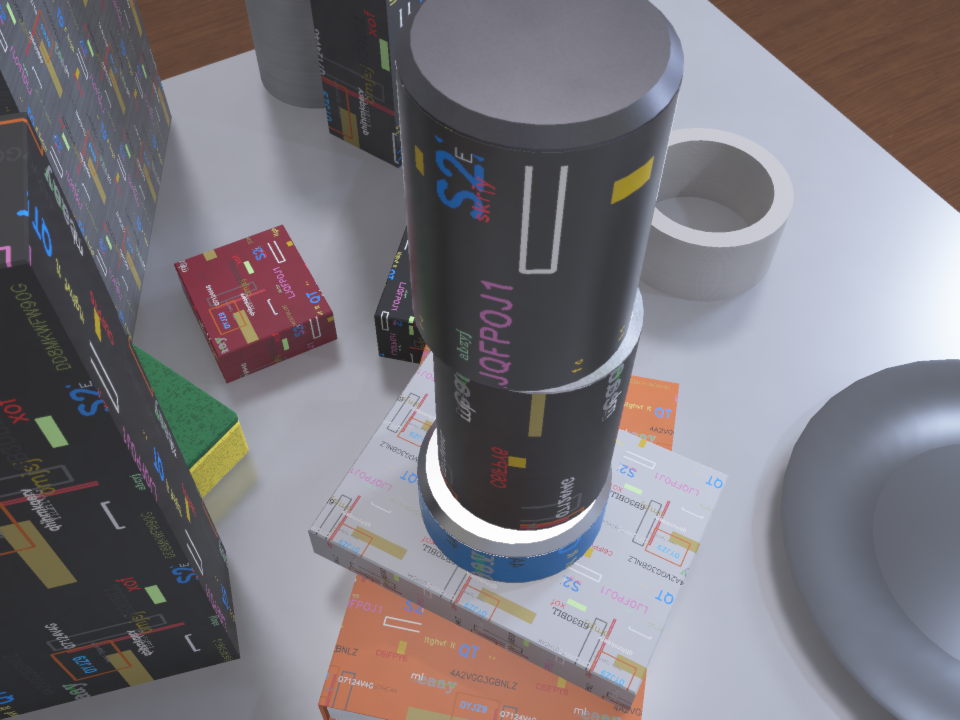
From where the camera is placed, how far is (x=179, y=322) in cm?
58.6

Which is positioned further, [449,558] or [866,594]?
[866,594]

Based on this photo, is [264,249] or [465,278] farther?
[264,249]

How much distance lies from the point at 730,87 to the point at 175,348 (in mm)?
421

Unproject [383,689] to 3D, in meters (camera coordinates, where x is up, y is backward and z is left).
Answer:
(-0.143, -0.437, 0.042)

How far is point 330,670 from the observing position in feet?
1.450

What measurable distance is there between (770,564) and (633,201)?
0.295 metres

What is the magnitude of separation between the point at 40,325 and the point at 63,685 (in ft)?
0.805

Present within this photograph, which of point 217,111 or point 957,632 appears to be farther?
point 217,111

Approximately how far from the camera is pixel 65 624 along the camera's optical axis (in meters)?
0.397

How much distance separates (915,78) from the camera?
1721 millimetres

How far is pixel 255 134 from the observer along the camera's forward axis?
0.680m

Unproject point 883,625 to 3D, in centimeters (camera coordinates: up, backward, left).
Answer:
(-12.5, -47.3, -19.0)

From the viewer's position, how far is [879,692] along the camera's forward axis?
451 millimetres

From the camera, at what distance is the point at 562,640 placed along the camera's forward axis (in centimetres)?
42.6

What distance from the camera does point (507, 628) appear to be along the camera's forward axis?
0.429 m

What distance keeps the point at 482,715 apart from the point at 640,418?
17.2 centimetres
